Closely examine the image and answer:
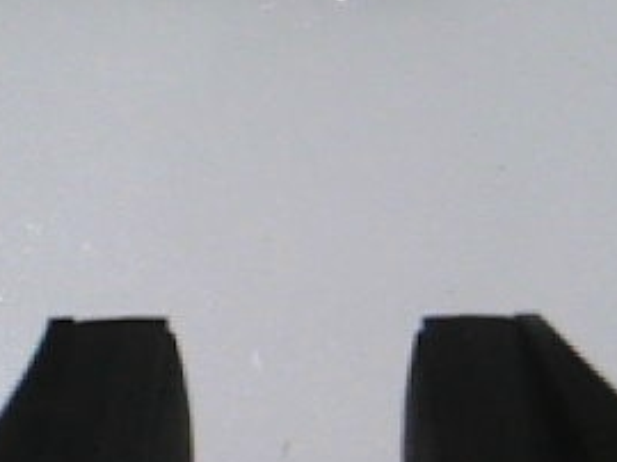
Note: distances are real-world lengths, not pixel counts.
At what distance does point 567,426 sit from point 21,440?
44mm

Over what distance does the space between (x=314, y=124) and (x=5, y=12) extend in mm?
180

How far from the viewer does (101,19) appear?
0.590 meters

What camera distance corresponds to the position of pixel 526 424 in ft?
0.326

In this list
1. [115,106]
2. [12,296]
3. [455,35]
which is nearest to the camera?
[12,296]

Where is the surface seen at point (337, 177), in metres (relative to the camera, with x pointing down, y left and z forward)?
(-0.025, -0.013, 0.531)

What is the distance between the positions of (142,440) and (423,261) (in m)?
0.413

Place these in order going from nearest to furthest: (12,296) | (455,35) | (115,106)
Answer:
(12,296)
(115,106)
(455,35)

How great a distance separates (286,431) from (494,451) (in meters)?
0.350

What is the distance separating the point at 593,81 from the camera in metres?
0.593

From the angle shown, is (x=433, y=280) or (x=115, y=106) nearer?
(x=433, y=280)

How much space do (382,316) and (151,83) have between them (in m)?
0.176

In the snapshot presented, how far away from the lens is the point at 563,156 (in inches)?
21.79

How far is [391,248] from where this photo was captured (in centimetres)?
50.5

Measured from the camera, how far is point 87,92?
552 millimetres

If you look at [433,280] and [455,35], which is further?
[455,35]

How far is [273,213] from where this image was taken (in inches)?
20.16

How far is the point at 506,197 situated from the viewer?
0.531 m

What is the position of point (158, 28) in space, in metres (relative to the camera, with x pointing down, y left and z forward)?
(-0.108, 0.080, 0.590)

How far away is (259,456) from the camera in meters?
0.432

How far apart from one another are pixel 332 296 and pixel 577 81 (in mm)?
200

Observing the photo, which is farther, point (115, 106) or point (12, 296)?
point (115, 106)

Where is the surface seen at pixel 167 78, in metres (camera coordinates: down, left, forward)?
(-0.077, 0.071, 0.564)
